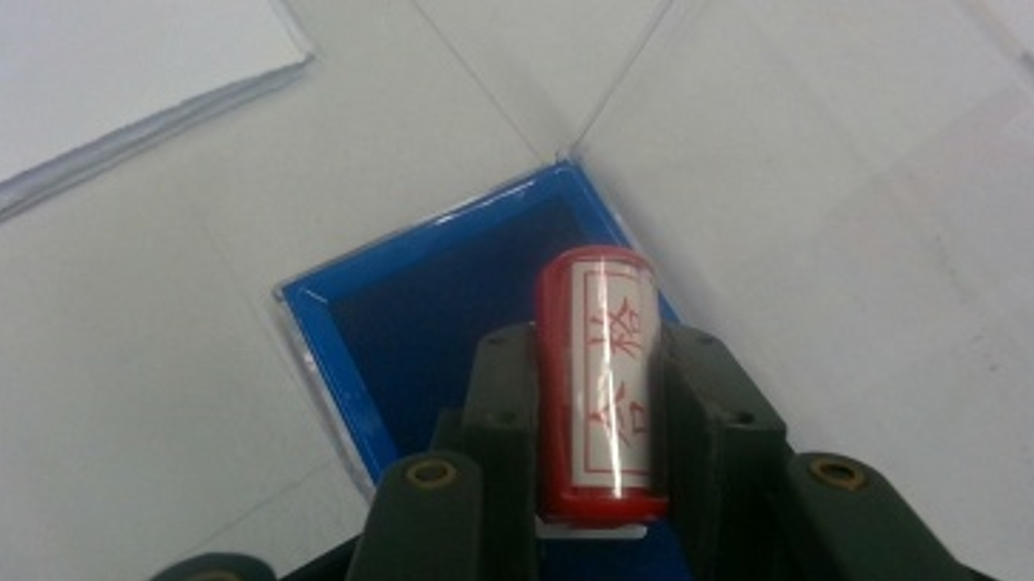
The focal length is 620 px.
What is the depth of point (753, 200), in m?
0.18
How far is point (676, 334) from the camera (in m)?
0.10
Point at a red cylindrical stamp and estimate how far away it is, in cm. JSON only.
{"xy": [596, 291], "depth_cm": 9.7}
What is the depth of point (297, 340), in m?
0.16
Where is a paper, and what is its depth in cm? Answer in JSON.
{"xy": [72, 78], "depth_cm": 17.4}
